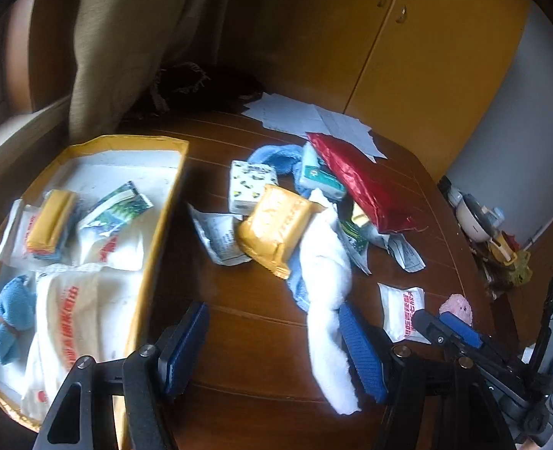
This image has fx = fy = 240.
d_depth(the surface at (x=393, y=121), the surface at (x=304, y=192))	327 mm
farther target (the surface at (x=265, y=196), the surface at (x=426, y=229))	the surface at (x=426, y=229)
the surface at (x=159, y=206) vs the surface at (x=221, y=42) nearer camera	the surface at (x=159, y=206)
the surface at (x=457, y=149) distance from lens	617 mm
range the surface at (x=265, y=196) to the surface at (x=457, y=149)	793 mm
